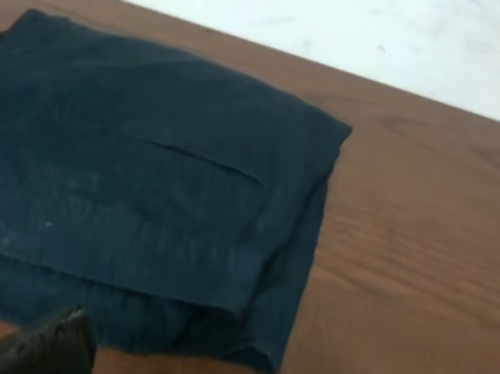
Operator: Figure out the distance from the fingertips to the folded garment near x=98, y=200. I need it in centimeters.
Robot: roughly 20.6 centimeters
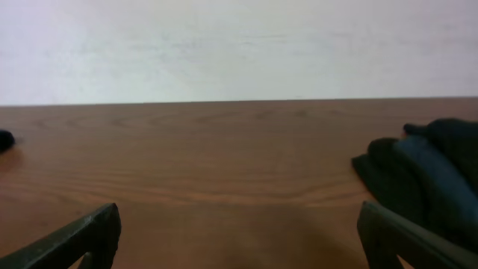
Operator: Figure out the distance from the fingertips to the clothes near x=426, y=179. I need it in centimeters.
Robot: roughly 33.4 centimeters
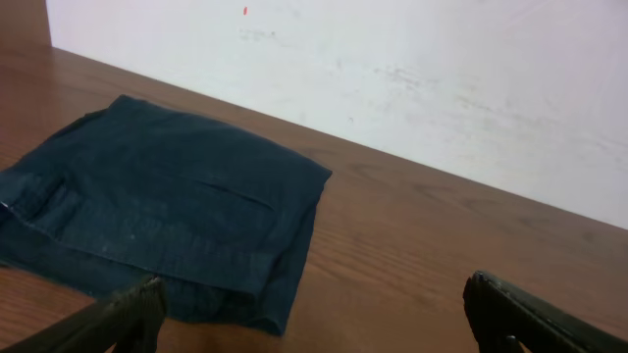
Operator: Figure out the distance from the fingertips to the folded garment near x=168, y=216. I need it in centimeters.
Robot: roughly 21.4 centimeters
